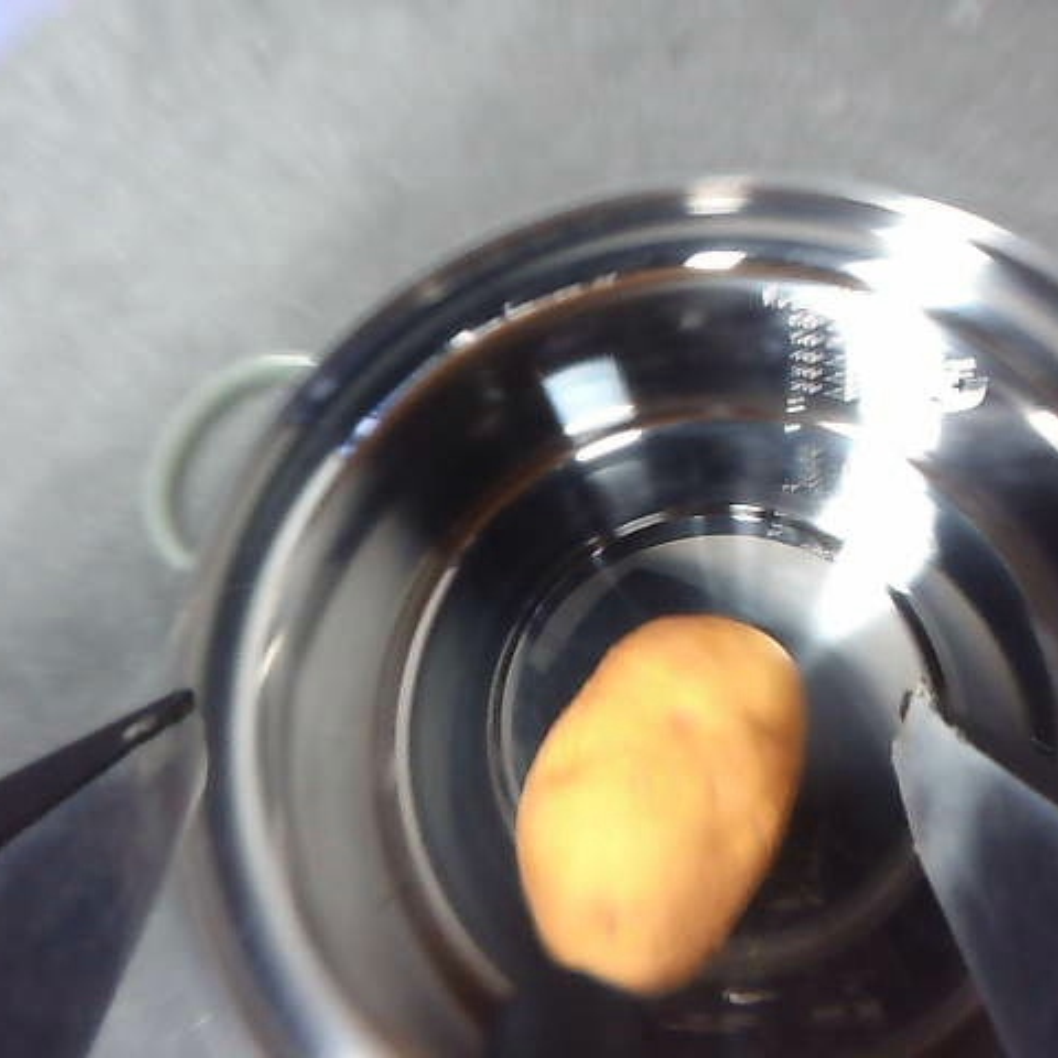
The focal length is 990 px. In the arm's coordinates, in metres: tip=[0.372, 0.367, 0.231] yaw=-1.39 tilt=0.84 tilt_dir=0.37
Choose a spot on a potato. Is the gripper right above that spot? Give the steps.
Potato: pixel (666, 796)
Spot straight below the gripper: (635, 831)
Gap right in the picture ≈ 0.008 m
Gap up in the picture ≈ 0.008 m
Picture right, in the arm's axes = (cos(yaw), sin(yaw)) = (cos(-1.39), sin(-1.39)) = (0.180, -0.984)
Picture up, in the arm's axes = (-sin(yaw), cos(yaw)) = (0.984, 0.180)
Move = gap right · picture right + gap up · picture up = 0.008 · (0.180, -0.984) + 0.008 · (0.984, 0.180) = (0.009, -0.006) m
Goal = tip + move = (0.372, 0.367) + (0.009, -0.006) = (0.381, 0.361) m
Length of the move = √(0.009² + (-0.006)²) = 0.011 m
Lined up (within 0.02 m)? 0.011 < 0.02, so yes
